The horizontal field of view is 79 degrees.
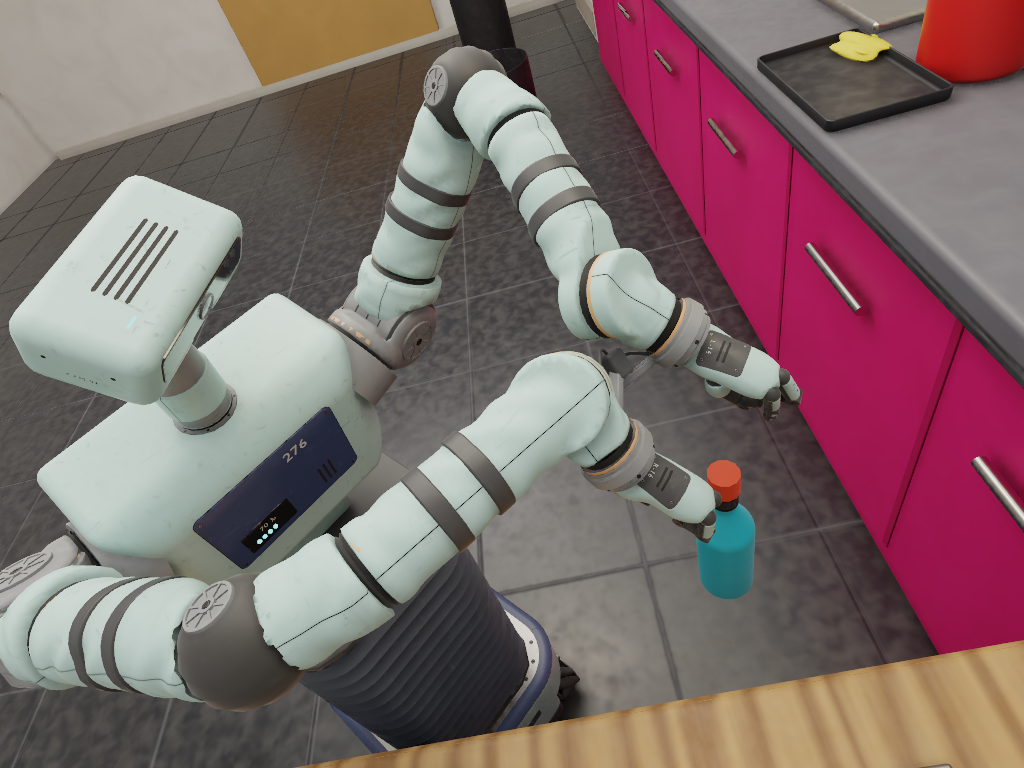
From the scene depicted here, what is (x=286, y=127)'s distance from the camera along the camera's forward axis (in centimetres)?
477.7

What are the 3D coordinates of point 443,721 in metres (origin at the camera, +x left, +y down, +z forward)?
(0.118, 0.582, 1.063)

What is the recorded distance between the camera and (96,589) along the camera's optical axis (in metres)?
0.507

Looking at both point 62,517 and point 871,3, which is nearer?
point 871,3

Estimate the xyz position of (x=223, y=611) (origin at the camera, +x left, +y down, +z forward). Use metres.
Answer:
(0.190, 0.150, 0.405)

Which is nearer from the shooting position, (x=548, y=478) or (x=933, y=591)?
(x=933, y=591)

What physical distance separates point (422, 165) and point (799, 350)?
1.370 meters

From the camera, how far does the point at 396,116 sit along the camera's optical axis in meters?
4.336

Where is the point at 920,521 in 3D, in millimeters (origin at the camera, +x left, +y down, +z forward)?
(-827, 279, 1248)

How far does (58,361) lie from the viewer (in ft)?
1.465

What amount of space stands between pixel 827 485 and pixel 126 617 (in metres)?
1.641

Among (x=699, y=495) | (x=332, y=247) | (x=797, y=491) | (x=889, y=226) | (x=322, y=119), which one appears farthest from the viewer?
(x=322, y=119)

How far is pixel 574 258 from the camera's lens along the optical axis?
533 millimetres

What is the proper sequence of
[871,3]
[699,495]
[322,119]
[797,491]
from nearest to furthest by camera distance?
[699,495] < [871,3] < [797,491] < [322,119]

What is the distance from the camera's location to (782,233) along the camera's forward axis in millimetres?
1614

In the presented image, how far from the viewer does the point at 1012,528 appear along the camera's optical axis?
959 mm

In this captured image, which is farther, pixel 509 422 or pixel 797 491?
pixel 797 491

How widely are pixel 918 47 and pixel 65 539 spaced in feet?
5.076

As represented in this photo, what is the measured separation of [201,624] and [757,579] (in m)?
1.418

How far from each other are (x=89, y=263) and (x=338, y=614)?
32.2cm

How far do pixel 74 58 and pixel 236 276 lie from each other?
371.3 centimetres

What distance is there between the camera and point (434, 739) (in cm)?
107.5

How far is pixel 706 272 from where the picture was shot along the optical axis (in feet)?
7.735
